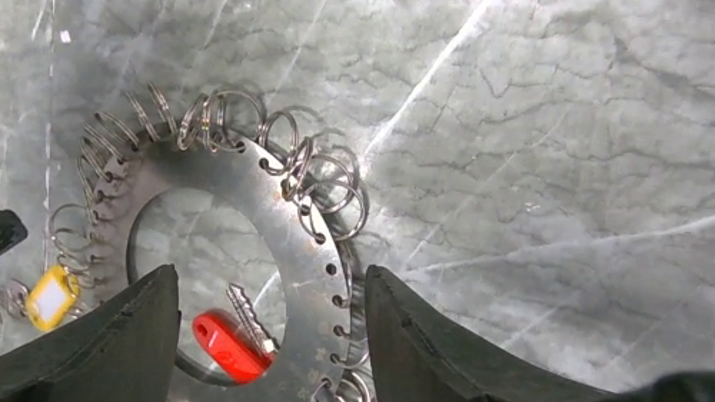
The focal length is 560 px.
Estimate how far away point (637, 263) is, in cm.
15.5
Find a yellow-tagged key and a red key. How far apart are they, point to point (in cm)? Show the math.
Yellow-tagged key: pixel (55, 293), depth ≈ 29.2 cm
Red key: pixel (213, 329), depth ≈ 23.7 cm
Difference in the image plane ≈ 9.1 cm
Depth difference = 29.2 - 23.7 = 5.5 cm
Distance = √(difference in the image plane² + depth difference²) = √(9.1² + 5.5²) = 10.6 cm
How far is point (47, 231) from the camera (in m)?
0.287
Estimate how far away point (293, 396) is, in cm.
22.8
